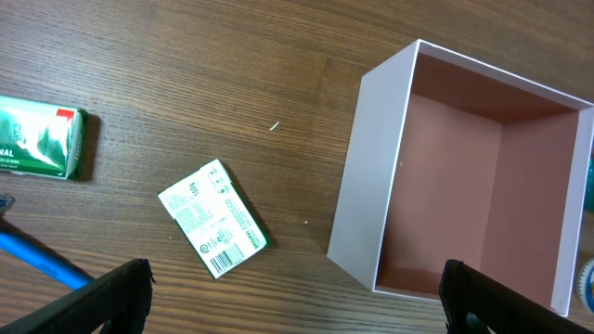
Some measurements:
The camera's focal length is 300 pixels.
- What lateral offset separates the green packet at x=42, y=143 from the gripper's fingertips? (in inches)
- 7.4 inches left
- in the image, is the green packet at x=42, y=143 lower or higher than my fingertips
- higher
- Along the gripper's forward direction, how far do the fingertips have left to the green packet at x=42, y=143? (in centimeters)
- about 13.5 centimeters
